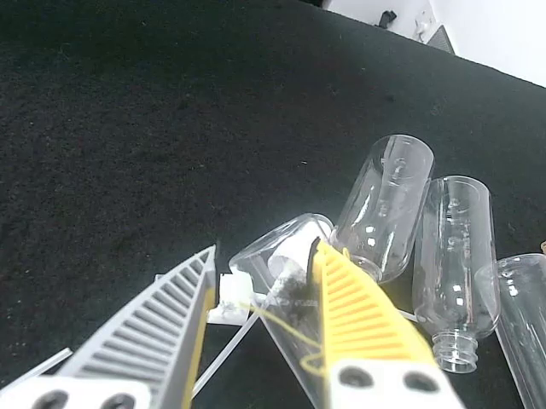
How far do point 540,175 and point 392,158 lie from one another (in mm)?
185

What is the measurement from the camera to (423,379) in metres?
0.08

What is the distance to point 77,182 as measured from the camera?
20.5 centimetres

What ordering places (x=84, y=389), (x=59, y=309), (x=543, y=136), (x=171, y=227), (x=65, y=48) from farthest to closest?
(x=543, y=136)
(x=65, y=48)
(x=171, y=227)
(x=59, y=309)
(x=84, y=389)

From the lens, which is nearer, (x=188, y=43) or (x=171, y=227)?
(x=171, y=227)

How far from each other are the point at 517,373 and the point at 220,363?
0.16 m

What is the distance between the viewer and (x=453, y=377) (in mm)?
204

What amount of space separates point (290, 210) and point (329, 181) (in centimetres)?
4.1

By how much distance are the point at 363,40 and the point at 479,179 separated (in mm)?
171

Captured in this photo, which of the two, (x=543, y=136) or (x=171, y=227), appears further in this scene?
(x=543, y=136)

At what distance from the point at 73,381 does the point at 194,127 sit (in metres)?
0.20

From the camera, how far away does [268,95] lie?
0.29 m

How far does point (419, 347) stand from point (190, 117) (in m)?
0.21

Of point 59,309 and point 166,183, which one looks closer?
point 59,309

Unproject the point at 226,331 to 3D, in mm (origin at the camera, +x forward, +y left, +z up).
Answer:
(185, 17, -63)

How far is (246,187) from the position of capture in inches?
9.32

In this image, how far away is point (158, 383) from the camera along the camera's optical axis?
0.08 meters

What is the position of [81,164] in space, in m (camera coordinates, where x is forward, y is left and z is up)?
(0.212, 0.098, 0.019)

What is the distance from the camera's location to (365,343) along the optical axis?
0.09m

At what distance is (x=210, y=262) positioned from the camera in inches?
4.80

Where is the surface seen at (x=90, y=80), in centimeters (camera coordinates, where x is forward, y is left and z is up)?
(24.7, 10.9, 7.5)

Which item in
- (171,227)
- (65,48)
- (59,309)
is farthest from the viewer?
(65,48)

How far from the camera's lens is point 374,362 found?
0.08 metres
